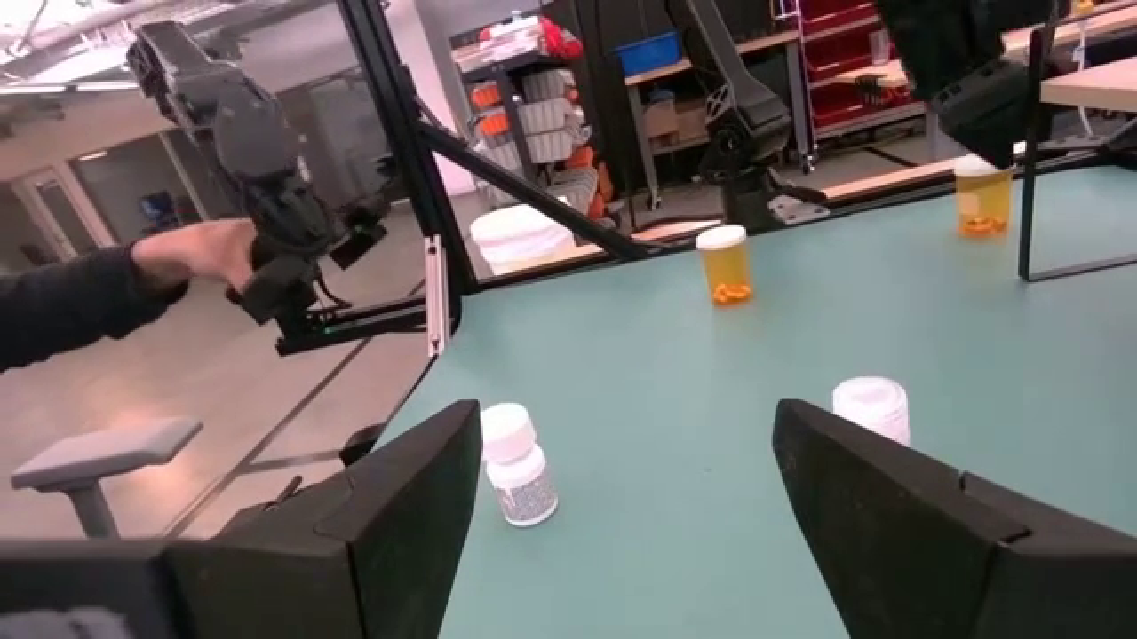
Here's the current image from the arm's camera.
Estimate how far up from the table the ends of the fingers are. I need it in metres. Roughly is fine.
0.17 meters.
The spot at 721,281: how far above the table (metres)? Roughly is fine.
0.02 meters.
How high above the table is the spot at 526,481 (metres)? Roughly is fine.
0.03 meters.
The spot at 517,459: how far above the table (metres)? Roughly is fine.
0.05 meters.
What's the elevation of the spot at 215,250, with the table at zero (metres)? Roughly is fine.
0.18 meters.
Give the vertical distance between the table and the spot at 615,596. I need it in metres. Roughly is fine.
0.00 meters.
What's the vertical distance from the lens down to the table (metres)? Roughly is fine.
0.23 meters.
